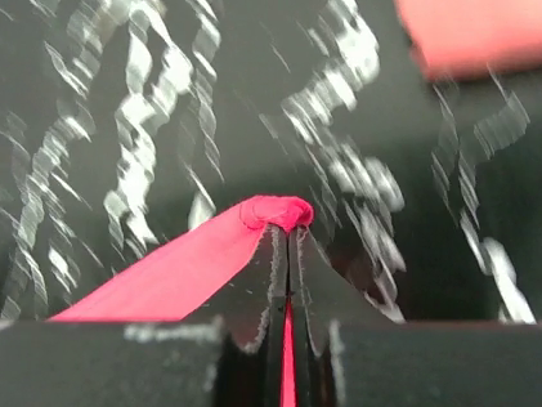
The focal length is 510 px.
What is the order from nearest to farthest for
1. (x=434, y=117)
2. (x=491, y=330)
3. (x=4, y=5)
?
(x=491, y=330) < (x=434, y=117) < (x=4, y=5)

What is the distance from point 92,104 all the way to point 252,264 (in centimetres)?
23.4

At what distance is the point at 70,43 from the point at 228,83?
0.394 ft

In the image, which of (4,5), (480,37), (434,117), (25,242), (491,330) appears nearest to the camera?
(491,330)

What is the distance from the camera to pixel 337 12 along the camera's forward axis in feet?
0.85

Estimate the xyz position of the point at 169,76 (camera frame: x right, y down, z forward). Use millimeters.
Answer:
(-59, -74, 290)

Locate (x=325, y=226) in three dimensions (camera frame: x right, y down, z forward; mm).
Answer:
(26, 11, 245)

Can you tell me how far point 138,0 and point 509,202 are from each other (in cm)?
24.3

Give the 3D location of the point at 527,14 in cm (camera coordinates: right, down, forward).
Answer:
(10.7, -7.9, 20.1)

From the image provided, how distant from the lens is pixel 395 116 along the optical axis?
9.49 inches

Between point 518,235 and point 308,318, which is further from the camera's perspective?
point 518,235

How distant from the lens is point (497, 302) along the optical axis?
214 mm

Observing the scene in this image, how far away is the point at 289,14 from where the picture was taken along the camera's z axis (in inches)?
10.63

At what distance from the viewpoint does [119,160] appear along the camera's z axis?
0.29 meters

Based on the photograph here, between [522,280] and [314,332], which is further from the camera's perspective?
[522,280]

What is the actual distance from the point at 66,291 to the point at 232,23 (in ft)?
0.58

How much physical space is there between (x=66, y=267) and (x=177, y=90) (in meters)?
0.12

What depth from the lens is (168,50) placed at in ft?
0.96

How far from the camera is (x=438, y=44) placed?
8.48 inches

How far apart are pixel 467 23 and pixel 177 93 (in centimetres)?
16.0

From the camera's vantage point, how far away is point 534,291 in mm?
209

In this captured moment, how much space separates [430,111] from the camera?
23.5 centimetres

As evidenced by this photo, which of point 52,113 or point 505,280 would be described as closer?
point 505,280
